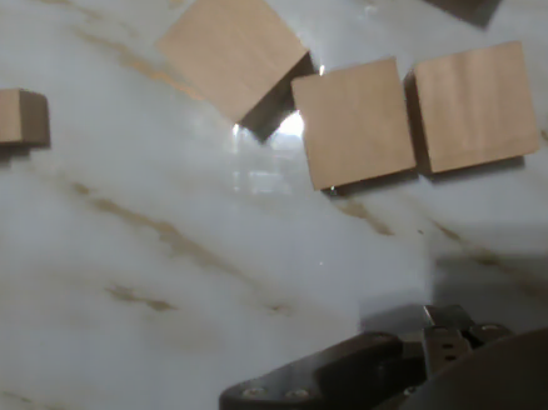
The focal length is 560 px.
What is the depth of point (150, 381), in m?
0.37
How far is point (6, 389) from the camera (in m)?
0.36
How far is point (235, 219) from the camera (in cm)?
36.3
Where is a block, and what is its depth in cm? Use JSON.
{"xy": [349, 99], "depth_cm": 30.4}
